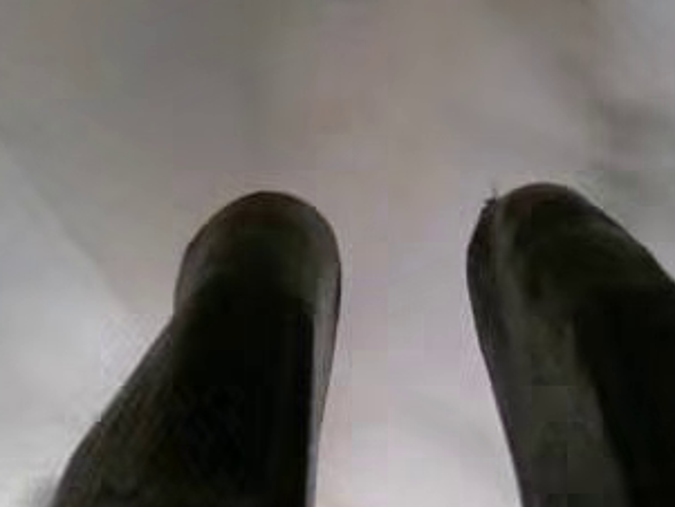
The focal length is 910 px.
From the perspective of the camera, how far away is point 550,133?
657mm

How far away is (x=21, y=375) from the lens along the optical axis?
0.615 meters

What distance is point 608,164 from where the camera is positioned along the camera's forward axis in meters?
0.663

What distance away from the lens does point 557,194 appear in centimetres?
9.2

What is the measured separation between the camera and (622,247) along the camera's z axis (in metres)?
0.081

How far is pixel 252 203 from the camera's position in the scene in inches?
3.76

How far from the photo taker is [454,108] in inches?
25.52

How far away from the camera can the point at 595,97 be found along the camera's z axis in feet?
2.204
